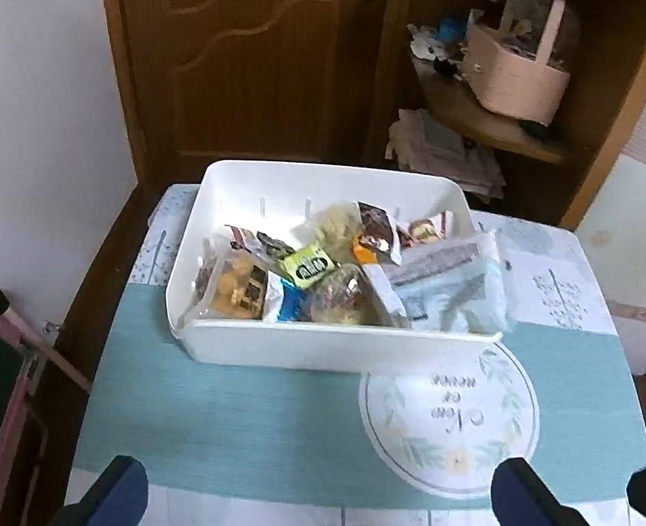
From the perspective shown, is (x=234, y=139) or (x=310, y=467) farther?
(x=234, y=139)

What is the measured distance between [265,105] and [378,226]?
40.98 inches

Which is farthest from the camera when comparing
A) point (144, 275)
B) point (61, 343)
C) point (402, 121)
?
point (402, 121)

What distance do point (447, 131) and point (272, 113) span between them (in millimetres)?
574

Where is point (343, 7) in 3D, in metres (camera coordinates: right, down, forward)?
(0.062, -0.763, 1.077)

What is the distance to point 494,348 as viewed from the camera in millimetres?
452

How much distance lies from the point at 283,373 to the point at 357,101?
3.688 feet

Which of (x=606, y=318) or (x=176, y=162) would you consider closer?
(x=606, y=318)

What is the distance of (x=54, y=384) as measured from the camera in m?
0.985

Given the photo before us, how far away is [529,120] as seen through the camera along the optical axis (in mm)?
795

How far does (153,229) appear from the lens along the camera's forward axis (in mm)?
538

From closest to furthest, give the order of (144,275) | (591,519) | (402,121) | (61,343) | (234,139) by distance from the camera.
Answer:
(591,519) < (144,275) < (61,343) < (402,121) < (234,139)

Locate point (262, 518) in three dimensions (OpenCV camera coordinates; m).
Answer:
(-0.052, 0.215, 0.308)

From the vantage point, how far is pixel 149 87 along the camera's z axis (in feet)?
4.194

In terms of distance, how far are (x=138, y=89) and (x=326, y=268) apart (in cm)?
121.1

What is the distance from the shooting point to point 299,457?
35.0cm

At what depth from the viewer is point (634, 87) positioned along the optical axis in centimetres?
52.8

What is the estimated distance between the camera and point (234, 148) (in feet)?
4.810

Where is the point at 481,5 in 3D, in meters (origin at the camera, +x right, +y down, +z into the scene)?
(0.449, -0.770, 0.994)

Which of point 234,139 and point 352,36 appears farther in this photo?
point 234,139

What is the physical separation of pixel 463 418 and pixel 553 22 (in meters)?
0.743

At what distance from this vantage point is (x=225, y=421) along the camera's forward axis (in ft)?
1.207

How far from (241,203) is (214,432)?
299mm
